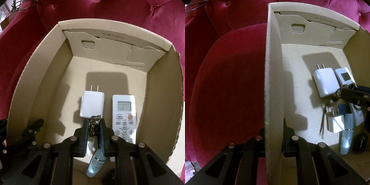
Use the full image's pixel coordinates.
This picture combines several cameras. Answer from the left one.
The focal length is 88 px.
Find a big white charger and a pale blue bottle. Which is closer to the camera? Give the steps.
Big white charger: pixel (91, 105), depth ≈ 15.7 cm
Pale blue bottle: pixel (95, 165), depth ≈ 13.2 cm
Depths: 13.2 < 15.7
Closer: pale blue bottle
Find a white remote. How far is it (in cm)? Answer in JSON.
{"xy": [124, 118], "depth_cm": 15.2}
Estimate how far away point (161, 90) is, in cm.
11.5
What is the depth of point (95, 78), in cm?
19.7
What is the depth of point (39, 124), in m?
0.14
